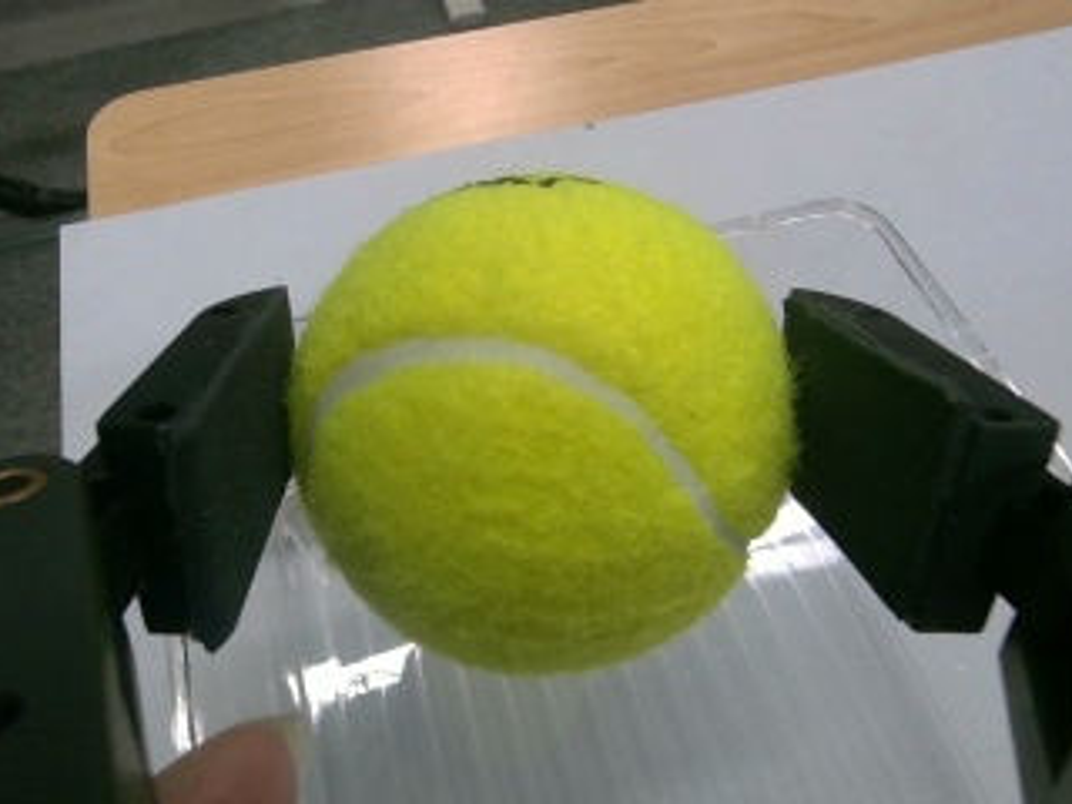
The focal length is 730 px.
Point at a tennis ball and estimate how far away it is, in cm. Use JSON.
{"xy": [541, 393], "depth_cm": 6.5}
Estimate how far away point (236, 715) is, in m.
0.168
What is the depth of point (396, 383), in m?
0.068
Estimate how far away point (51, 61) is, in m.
1.359
